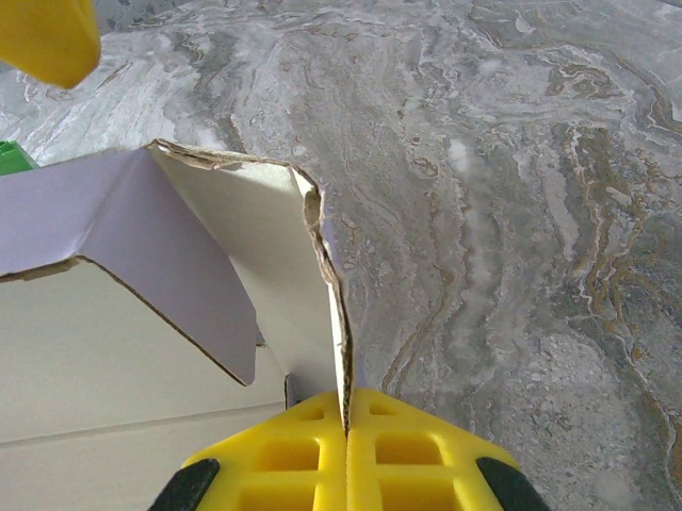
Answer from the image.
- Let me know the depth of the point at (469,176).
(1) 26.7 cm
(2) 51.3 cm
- (1) 26.7 cm
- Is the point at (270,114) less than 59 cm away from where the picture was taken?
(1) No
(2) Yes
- (2) Yes
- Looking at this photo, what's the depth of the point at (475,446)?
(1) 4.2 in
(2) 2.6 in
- (2) 2.6 in
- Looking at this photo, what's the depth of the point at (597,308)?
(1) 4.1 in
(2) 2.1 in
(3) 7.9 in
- (3) 7.9 in
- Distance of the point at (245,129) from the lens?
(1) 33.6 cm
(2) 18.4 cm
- (1) 33.6 cm
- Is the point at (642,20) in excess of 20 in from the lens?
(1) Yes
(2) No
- (2) No
